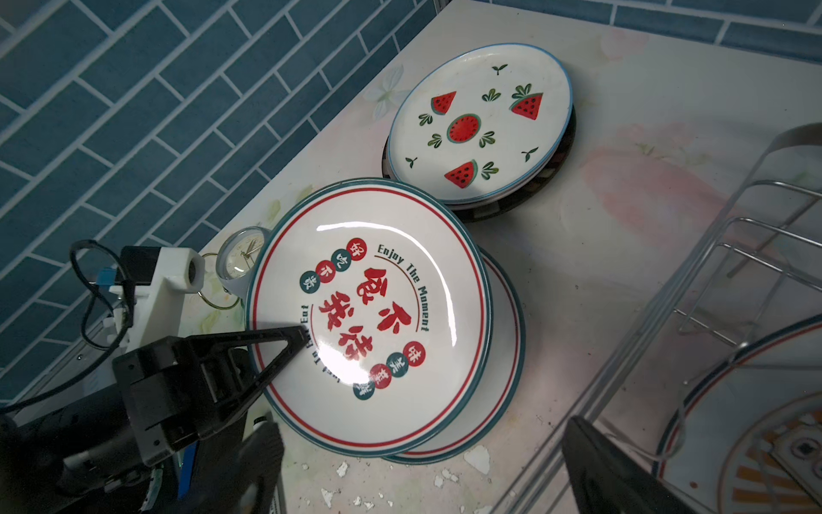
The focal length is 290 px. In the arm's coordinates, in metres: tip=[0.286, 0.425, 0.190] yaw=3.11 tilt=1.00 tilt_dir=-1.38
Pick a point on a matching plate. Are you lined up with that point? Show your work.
Matching plate: pixel (502, 356)
Spot straight below the gripper: (480, 435)
Gap right in the image ≈ 0.023 m
Gap up in the image ≈ 0.055 m
Image right, in the arm's axes = (cos(yaw), sin(yaw)) = (cos(3.11), sin(3.11)) = (-1.000, 0.032)
Image up, in the arm's axes = (-sin(yaw), cos(yaw)) = (-0.032, -1.000)
Move = gap right × image right + gap up × image up = 0.023 × (-1.000, 0.032) + 0.055 × (-0.032, -1.000) = (-0.025, -0.054) m
Target = tip + move = (0.286, 0.425) + (-0.025, -0.054) = (0.261, 0.371) m
Distance to move = √((-0.025)² + (-0.054)²) = 0.060 m
Lined up (within 0.02 m)? 0.060 ≥ 0.02, so no
